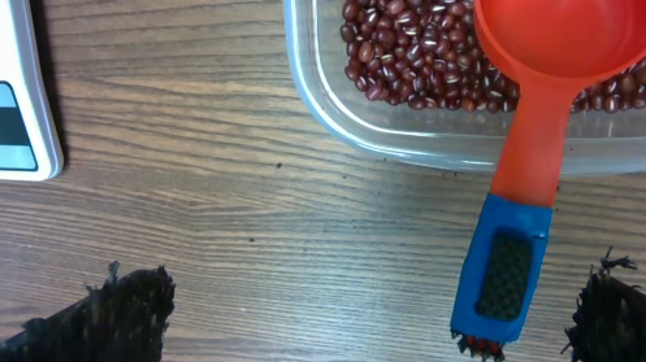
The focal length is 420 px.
- the scoop depth (from camera): 16 cm.
- the scale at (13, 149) left-right relation to gripper: Left.
- the scoop sideways correction: Right by 7 cm.
